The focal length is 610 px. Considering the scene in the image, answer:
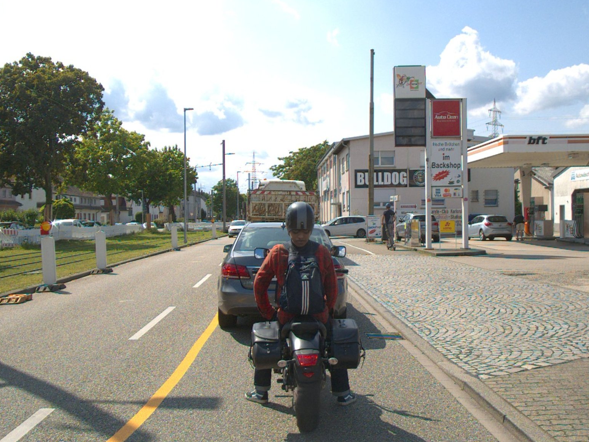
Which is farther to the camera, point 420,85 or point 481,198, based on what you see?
point 481,198

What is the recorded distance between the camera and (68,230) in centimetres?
4310

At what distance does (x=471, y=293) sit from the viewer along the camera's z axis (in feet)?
38.3

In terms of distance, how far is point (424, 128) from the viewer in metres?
25.6

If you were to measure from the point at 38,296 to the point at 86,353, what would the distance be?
23.0ft

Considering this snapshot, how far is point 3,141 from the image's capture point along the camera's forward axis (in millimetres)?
38798

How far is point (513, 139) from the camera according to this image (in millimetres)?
28580

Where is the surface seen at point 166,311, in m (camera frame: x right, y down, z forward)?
(-2.15, 1.44, 10.29)

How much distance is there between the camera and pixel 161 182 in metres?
73.5

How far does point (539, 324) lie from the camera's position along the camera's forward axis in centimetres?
852

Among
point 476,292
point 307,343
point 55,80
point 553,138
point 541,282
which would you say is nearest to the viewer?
point 307,343

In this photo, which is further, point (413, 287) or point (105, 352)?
point (413, 287)

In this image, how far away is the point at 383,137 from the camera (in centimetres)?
4974

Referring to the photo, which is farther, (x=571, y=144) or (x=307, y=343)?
(x=571, y=144)

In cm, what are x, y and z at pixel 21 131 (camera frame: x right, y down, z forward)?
(-1670, -524, 3759)

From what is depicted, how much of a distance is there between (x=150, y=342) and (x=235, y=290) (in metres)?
1.23

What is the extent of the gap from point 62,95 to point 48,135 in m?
2.63

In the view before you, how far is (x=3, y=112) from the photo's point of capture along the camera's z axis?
3866cm

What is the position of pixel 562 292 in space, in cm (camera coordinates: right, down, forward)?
(499, 128, 1142)

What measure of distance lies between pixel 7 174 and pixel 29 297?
109 ft

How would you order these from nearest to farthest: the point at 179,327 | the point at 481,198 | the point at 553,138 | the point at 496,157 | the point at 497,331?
the point at 497,331, the point at 179,327, the point at 553,138, the point at 496,157, the point at 481,198

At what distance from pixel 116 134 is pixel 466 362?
57.0m

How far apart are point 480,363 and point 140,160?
53876 millimetres
